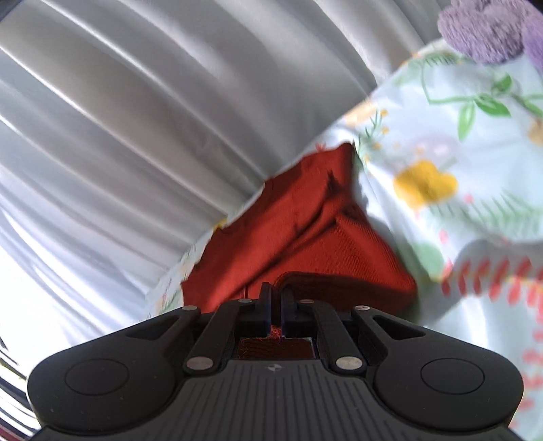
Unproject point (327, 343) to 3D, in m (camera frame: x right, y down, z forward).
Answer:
(0.015, 0.032, 0.066)

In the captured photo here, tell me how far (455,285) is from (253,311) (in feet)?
0.50

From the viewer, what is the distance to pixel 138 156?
0.55 metres

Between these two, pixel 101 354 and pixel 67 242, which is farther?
pixel 67 242

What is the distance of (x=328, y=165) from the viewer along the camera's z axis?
1.211ft

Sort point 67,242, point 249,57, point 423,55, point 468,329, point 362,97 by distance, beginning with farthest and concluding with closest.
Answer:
point 67,242 > point 362,97 > point 249,57 > point 423,55 > point 468,329

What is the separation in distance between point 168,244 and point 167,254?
0.06 metres

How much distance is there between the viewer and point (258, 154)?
575mm

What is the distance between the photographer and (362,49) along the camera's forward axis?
385 millimetres

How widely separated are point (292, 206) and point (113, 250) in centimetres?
70.9

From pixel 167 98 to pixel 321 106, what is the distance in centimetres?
33.2

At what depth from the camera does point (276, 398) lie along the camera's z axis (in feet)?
0.15

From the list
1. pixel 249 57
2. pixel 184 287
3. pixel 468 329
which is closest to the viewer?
pixel 468 329

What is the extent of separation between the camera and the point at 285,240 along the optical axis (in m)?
0.36

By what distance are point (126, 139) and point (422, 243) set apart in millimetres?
577

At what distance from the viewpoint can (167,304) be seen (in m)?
0.68

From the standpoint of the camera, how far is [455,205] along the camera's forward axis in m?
0.18

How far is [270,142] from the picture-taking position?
1.819ft

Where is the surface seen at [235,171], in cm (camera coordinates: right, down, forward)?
(-9.7, -14.7, 60.4)

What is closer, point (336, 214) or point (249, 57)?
point (336, 214)

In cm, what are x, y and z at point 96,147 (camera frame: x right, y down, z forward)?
(-45.5, -21.5, 50.1)

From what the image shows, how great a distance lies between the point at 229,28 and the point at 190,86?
0.482ft

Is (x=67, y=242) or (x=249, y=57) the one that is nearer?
(x=249, y=57)
